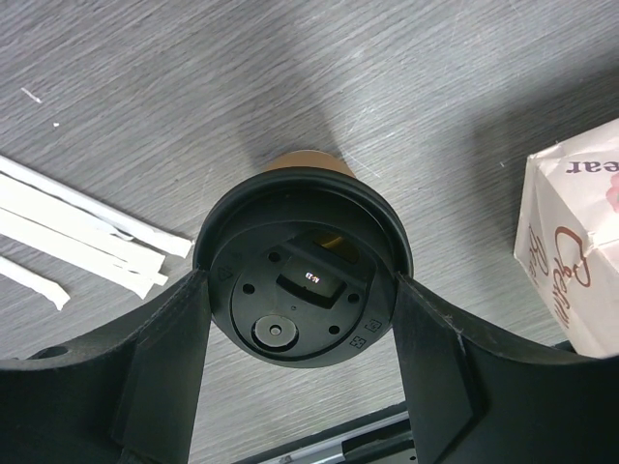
Quick one: depth of point (540, 73)?
[a] 30.6 cm
[b] 21.3 cm
=> [b] 21.3 cm
Quick one: depth of the lid at (280, 333)?
[a] 7.3 cm
[b] 10.3 cm
[c] 14.5 cm
=> [c] 14.5 cm
Quick one: depth of point (131, 117)?
[a] 38.8 cm
[b] 21.3 cm
=> [b] 21.3 cm
Quick one: depth of point (119, 171)?
[a] 22.6 cm
[b] 12.8 cm
=> [a] 22.6 cm
